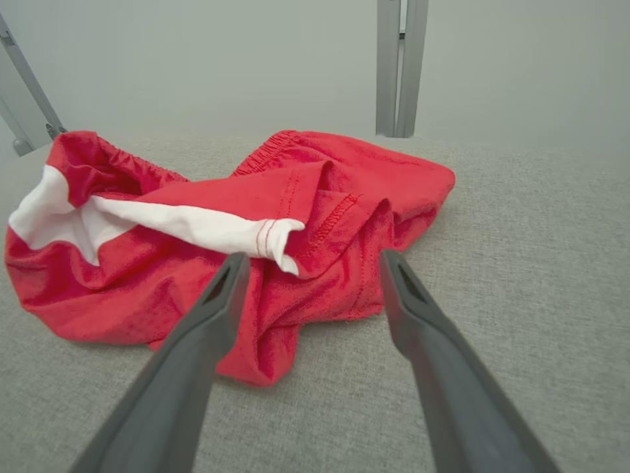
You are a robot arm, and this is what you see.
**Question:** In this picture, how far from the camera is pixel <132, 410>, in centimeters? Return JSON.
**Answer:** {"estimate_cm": 5.7}

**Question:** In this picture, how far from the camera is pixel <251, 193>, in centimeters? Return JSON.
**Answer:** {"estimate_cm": 18.0}

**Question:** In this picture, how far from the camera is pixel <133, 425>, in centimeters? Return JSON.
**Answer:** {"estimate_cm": 5.5}

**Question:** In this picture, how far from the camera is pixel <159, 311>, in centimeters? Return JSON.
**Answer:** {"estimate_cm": 16.1}

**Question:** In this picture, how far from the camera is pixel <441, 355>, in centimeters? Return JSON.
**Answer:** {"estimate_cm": 7.2}

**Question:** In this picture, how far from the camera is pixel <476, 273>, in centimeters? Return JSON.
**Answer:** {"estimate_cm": 19.0}

